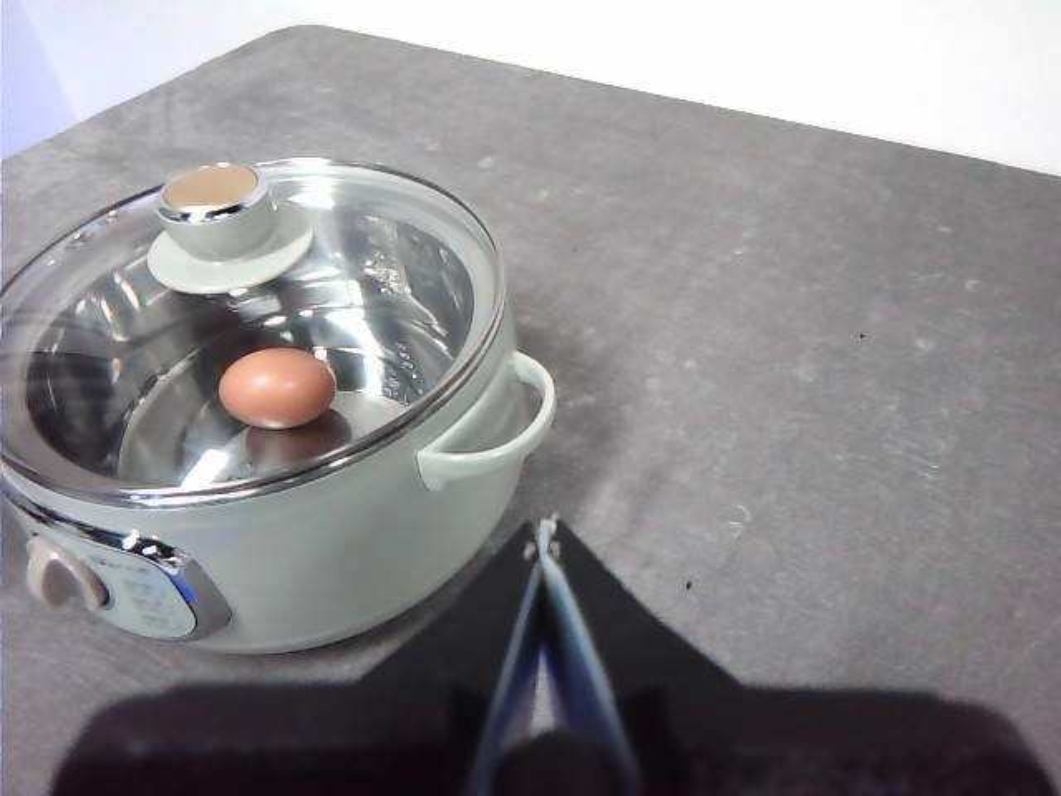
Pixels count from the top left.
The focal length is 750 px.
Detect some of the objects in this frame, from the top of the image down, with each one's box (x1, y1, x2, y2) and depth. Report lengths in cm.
glass pot lid: [0, 158, 504, 506]; 39.8 cm
white electric cooking pot: [0, 159, 555, 652]; 27.5 cm
brown egg: [219, 348, 337, 430]; 38.9 cm

